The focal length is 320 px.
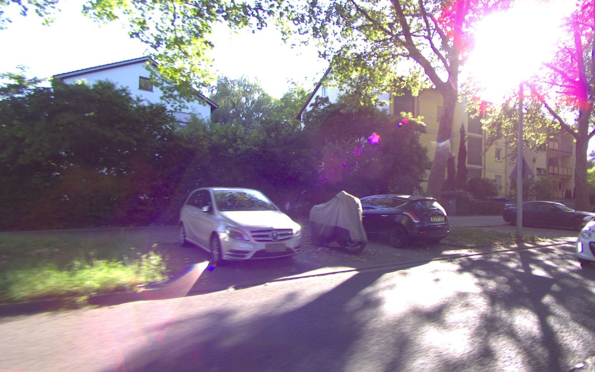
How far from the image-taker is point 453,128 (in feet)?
95.1

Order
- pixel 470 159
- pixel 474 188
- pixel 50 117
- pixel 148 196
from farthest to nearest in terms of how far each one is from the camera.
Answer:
1. pixel 470 159
2. pixel 474 188
3. pixel 148 196
4. pixel 50 117

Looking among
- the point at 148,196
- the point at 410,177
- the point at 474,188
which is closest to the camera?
the point at 148,196

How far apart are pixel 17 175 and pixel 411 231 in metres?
13.1

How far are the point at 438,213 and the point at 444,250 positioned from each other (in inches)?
43.1

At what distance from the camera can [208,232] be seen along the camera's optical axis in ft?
22.2

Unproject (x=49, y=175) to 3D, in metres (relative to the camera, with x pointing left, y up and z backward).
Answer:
(8.80, 0.35, -11.55)

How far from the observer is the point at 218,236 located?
244 inches

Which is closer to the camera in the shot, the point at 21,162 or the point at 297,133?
the point at 21,162

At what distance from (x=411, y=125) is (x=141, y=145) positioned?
12.9m

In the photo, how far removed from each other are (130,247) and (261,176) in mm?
8685

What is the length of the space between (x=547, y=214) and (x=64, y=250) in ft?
63.4

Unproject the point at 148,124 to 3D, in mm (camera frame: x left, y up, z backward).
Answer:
(5609, 2239, -12260)

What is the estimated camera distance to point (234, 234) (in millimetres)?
6019

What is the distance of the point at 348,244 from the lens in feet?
26.1

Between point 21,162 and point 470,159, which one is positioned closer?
point 21,162

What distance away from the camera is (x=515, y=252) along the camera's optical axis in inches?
329

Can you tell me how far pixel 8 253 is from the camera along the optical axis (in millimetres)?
6029

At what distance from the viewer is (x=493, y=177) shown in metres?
28.2

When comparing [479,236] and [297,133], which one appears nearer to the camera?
[479,236]

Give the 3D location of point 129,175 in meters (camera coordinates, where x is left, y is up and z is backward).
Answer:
(6.34, 0.39, -12.21)

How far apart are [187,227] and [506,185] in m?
36.4

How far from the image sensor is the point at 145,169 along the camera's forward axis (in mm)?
12781
